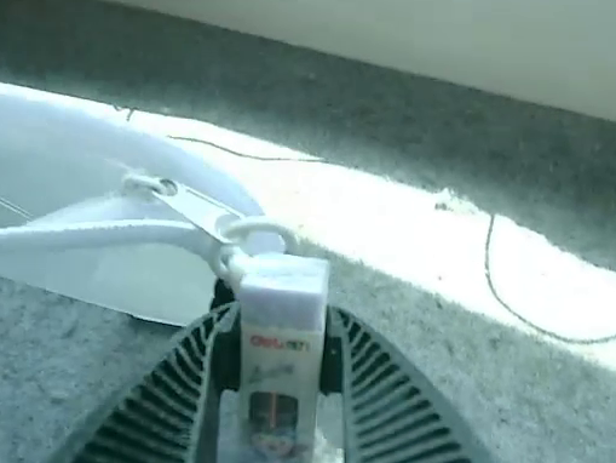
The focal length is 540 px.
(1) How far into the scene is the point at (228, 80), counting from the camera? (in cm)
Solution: Approx. 48.6 cm
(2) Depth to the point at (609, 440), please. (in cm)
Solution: Approx. 27.3 cm
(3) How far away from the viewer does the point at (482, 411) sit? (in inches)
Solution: Approx. 11.3 in
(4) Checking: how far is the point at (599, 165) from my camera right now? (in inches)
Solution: Approx. 15.2 in
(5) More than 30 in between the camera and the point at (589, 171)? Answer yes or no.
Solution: No
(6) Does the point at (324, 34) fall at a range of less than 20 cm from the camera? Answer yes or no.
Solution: No
